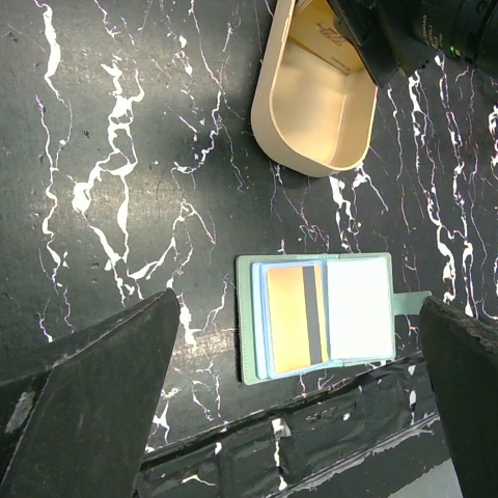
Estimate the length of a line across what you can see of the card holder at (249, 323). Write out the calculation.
Actual size ≈ 10.1 cm
Opposite edges: (331, 254), (334, 366)
Size in pixels = √((334 - 331)² + (366 - 254)²) = 112 px
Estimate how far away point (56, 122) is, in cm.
26.8
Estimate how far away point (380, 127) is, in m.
0.429
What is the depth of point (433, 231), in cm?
46.5
